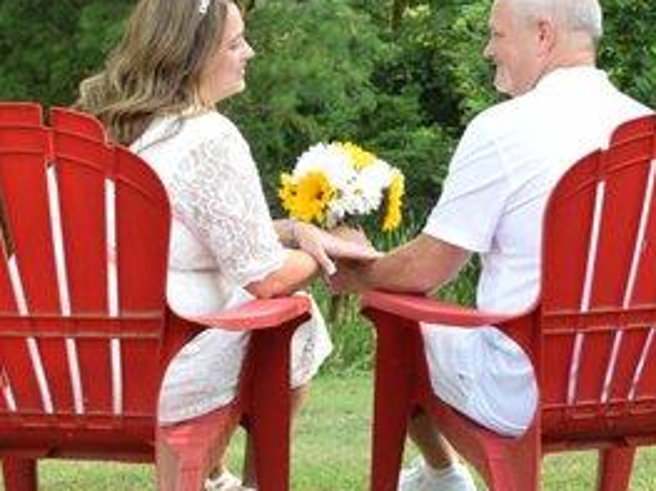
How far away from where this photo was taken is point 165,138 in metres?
3.88

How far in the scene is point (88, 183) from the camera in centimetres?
350

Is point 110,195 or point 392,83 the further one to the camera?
point 392,83

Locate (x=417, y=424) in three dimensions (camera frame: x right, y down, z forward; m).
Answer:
(0.22, 0.45, 4.51)

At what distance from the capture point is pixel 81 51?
56.3ft

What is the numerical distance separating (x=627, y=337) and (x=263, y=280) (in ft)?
2.56

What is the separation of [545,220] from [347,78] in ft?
48.2

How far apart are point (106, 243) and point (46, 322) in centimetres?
22

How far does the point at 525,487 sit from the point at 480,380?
0.85 feet

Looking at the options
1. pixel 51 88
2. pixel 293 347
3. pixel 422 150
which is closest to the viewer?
pixel 293 347

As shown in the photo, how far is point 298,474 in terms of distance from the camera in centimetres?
529

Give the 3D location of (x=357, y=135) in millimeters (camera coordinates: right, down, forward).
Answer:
(375, -1376, 22630)

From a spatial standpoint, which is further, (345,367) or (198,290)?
(345,367)

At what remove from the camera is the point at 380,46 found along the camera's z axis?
1876 cm

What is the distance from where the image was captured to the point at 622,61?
14552 millimetres

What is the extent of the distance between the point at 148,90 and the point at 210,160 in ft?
0.83

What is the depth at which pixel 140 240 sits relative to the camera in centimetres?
349

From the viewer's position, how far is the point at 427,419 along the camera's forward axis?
14.7 ft

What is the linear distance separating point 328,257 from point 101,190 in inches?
27.4

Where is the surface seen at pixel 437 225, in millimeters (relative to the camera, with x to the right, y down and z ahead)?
(228, -41, 3750)

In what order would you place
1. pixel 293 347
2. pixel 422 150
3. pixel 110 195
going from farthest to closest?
pixel 422 150 > pixel 293 347 > pixel 110 195

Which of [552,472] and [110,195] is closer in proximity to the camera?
[110,195]

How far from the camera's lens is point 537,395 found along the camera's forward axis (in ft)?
11.8
